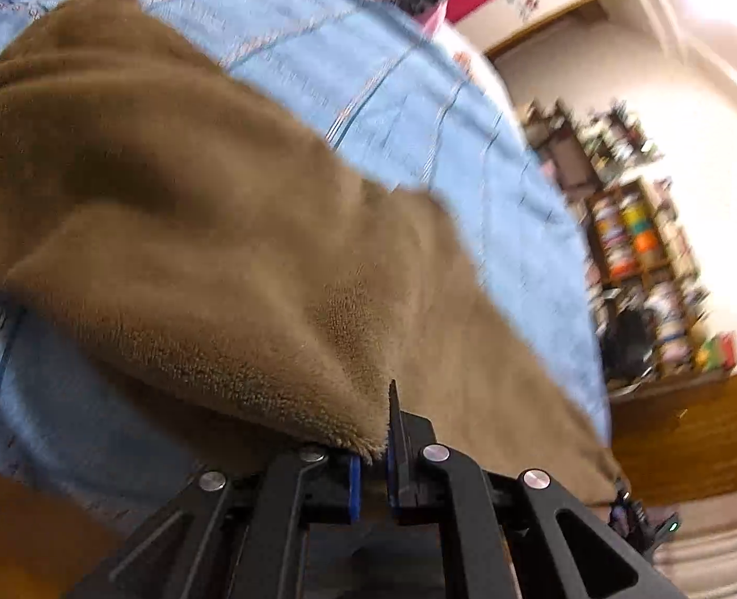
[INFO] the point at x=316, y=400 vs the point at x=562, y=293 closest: point at x=316, y=400
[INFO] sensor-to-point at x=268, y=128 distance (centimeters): 15.7
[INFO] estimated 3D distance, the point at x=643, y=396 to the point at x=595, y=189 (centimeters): 175.7
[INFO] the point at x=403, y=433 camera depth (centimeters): 8.3
